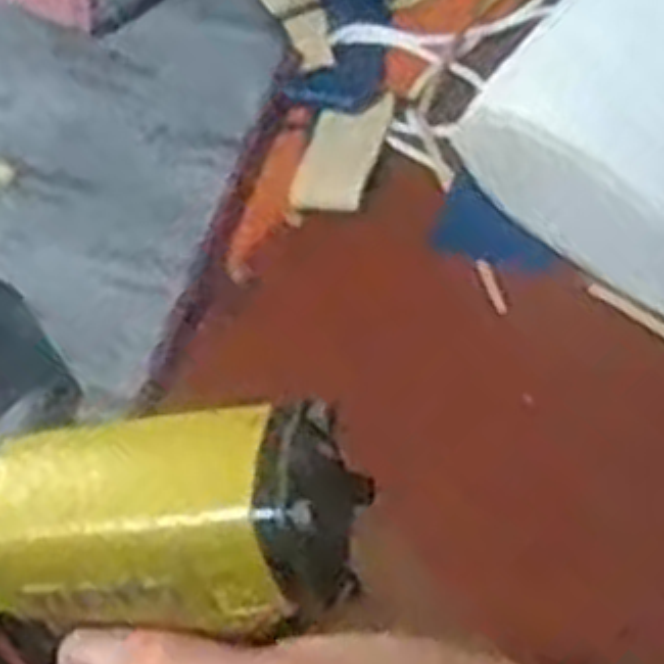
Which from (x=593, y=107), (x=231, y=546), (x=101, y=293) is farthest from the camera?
(x=101, y=293)

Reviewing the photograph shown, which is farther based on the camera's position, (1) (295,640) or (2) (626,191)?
(2) (626,191)

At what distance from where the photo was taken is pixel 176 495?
385mm

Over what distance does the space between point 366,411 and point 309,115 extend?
0.701 ft

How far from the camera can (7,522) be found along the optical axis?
397mm

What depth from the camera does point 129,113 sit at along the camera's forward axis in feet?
3.422

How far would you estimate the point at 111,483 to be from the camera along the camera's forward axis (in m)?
0.391

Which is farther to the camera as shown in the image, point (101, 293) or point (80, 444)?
point (101, 293)

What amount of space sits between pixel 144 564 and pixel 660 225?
1.856ft

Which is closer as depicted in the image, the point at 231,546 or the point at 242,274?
the point at 231,546

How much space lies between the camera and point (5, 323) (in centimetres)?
97.7

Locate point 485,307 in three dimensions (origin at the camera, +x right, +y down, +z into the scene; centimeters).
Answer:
(9.4, -1.5, 95.0)

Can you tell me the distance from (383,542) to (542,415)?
12.1cm

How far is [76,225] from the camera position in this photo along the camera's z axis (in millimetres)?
1006

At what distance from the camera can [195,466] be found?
0.388 meters

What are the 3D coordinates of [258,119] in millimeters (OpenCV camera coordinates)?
(-47, -137, 1018)

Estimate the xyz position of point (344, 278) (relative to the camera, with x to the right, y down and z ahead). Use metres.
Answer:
(0.008, -0.033, 0.978)

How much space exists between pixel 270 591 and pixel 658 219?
55.4cm

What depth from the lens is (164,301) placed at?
973 millimetres

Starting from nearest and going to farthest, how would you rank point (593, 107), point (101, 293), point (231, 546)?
point (231, 546)
point (593, 107)
point (101, 293)

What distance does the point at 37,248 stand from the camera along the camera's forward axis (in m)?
1.002

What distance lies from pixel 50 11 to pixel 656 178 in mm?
429

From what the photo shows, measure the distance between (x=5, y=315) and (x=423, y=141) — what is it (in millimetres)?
285
